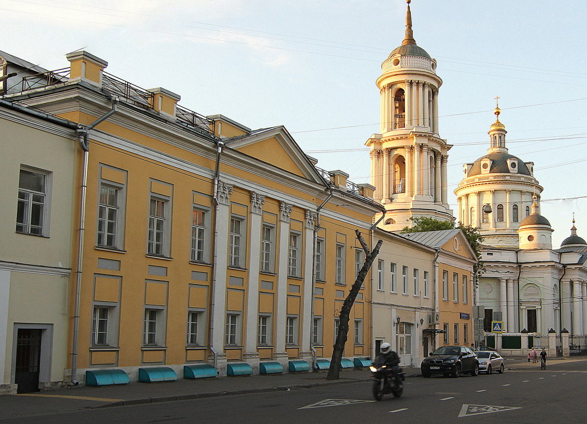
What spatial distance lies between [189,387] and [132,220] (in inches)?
213

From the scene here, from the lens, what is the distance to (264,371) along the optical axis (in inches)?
1104

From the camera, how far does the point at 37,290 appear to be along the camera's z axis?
62.7 ft

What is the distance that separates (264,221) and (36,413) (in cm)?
1564

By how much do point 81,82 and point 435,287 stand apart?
3000cm

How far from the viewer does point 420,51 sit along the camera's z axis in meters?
77.9

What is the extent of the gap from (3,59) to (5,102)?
6.49 metres

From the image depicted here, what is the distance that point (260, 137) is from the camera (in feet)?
94.0

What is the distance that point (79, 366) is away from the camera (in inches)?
797

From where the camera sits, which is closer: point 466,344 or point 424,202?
point 466,344

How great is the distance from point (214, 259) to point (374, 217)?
50.4ft

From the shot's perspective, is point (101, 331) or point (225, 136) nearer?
point (101, 331)

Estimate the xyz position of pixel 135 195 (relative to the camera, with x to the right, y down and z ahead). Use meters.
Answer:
(-4.92, -0.52, 22.69)

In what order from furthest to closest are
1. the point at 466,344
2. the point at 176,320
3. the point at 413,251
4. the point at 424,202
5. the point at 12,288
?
1. the point at 424,202
2. the point at 466,344
3. the point at 413,251
4. the point at 176,320
5. the point at 12,288

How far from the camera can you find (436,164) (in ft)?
251

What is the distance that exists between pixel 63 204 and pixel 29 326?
3442 mm

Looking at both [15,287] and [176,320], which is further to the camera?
[176,320]

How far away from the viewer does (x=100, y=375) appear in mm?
20483

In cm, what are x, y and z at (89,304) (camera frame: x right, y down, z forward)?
(-576, 261, 2069)

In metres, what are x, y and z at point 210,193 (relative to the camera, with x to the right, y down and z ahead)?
(-2.98, -0.66, 26.11)

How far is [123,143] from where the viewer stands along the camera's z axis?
22.2 metres

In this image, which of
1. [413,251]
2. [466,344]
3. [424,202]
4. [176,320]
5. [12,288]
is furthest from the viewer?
[424,202]

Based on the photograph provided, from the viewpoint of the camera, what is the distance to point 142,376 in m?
22.2
